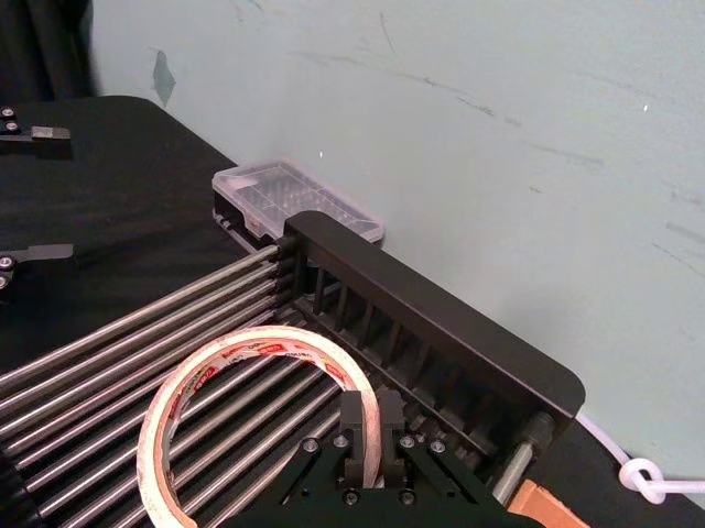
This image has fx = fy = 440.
Of pixel (60, 226) and pixel (463, 208), the camera is closer to pixel (463, 208).
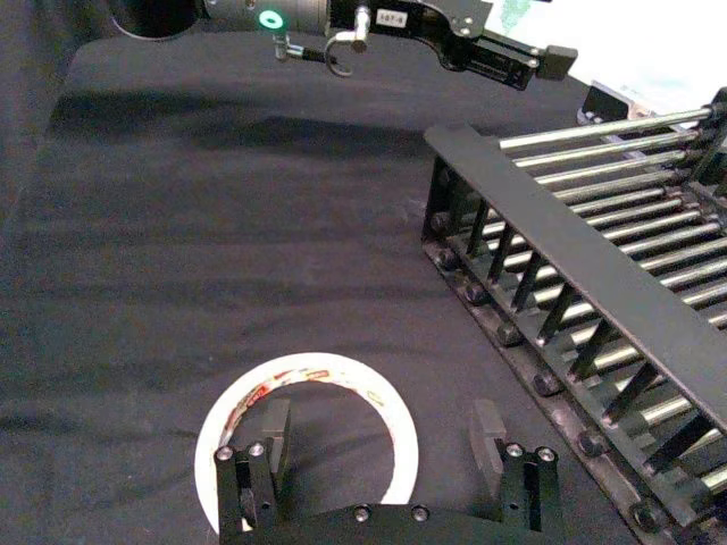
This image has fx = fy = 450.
Of the white tape at (304, 368) and pixel (514, 208), the camera is closer to pixel (514, 208).
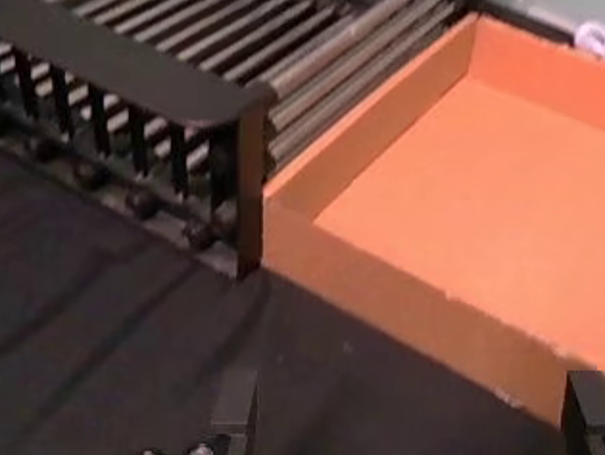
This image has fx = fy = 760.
Of pixel (154, 166) and pixel (246, 16), the camera is closer to pixel (154, 166).
